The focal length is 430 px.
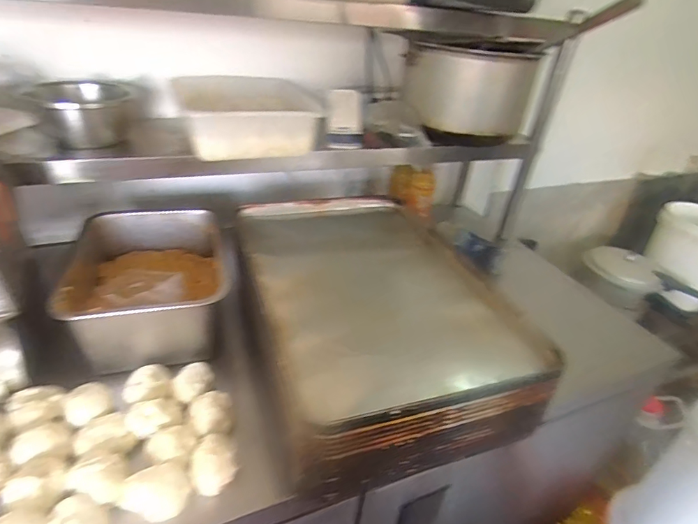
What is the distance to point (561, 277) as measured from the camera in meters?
1.158

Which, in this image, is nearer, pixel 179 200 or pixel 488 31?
pixel 488 31

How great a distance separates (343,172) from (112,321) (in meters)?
0.769

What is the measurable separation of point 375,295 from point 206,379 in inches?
12.89

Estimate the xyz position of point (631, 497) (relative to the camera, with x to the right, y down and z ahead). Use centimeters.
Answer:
(72.9, 60.8, 111.7)

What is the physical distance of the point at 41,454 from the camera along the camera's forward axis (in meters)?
0.584

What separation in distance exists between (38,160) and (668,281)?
77.62 inches

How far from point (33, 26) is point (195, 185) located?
47.8 centimetres

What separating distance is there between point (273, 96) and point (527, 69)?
22.73 inches

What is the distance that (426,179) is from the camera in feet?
3.874

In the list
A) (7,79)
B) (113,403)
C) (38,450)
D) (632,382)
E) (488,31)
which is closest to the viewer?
(38,450)

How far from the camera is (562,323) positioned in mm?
1223

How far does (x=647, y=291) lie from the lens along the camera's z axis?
167.7cm

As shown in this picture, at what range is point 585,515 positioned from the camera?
1.036 meters

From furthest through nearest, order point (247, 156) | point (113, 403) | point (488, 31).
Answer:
1. point (488, 31)
2. point (247, 156)
3. point (113, 403)

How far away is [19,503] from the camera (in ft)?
1.693

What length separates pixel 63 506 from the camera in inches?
20.69

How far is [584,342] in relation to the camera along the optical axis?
47.42 inches

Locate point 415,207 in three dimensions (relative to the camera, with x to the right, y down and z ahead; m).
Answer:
(0.187, -0.151, 1.210)

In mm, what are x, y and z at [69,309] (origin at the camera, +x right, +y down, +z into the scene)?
(-418, 70, 647)

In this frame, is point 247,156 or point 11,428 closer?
point 11,428

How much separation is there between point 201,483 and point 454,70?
2.992 feet
